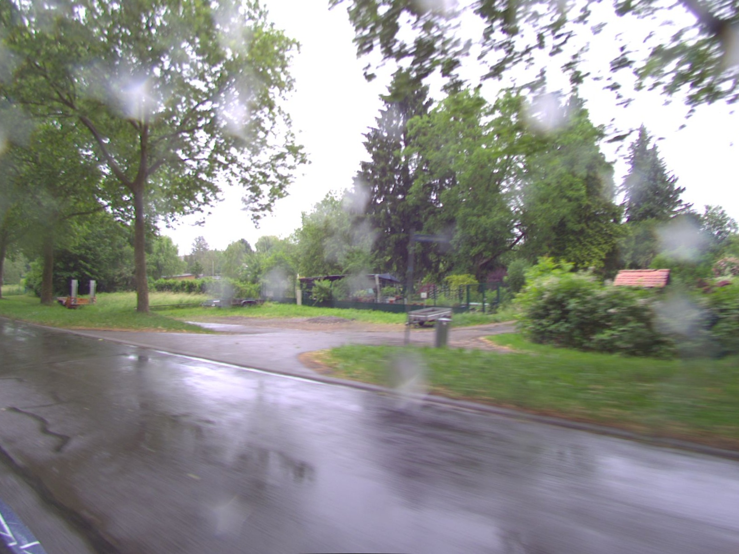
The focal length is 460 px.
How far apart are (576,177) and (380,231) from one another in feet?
57.7

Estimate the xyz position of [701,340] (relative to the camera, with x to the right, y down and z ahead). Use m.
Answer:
(8.59, 1.60, 12.17)

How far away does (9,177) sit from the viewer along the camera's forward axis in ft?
86.8

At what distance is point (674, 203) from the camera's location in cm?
5190

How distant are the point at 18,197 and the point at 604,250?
129ft

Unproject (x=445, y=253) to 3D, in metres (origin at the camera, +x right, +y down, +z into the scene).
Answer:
(8.01, -2.41, 49.24)

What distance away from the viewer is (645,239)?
4851cm

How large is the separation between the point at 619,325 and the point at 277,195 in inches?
641

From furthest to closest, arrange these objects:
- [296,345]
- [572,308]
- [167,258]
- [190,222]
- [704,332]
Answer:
[167,258] → [190,222] → [572,308] → [704,332] → [296,345]

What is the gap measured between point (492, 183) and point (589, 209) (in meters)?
8.36

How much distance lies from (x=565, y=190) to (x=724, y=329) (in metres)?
26.9

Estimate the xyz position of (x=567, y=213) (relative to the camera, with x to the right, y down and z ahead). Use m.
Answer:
(14.27, -4.44, 33.69)

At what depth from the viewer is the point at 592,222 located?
35.2 meters

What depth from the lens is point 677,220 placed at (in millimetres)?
47108

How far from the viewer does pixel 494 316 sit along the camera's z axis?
24.9 metres

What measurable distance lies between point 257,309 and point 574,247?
24.3m

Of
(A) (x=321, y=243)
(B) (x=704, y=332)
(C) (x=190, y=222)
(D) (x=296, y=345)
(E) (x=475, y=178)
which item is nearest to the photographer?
(D) (x=296, y=345)

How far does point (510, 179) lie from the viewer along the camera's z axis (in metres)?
38.2

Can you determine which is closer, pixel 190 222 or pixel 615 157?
pixel 615 157

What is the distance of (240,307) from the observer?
34964 millimetres

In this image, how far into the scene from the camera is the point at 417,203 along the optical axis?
143ft

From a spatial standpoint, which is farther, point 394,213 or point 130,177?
point 394,213

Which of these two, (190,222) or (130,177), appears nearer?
(190,222)
